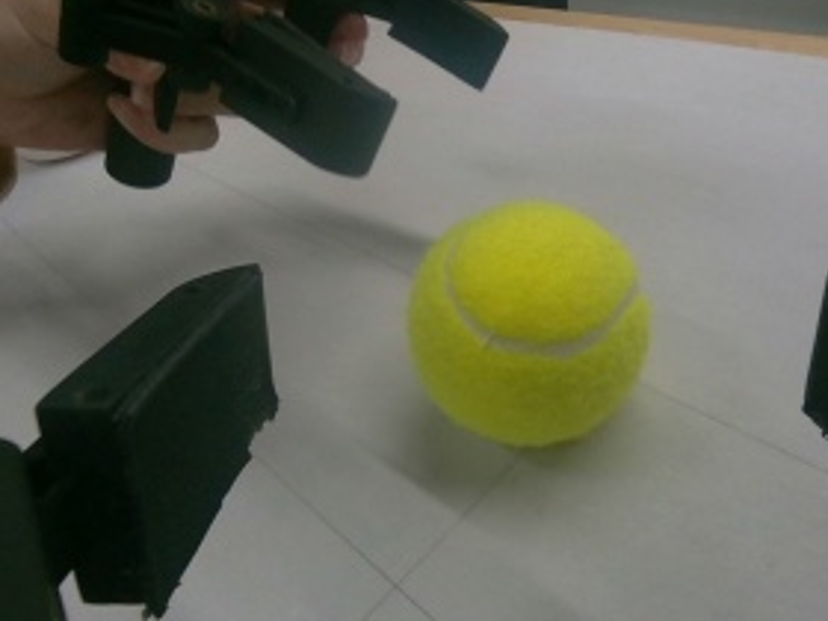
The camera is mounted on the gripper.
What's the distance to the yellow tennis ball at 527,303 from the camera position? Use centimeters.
It's roughly 15.1 cm from the lens.
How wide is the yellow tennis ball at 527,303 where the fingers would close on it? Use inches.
It's about 2.3 in across.
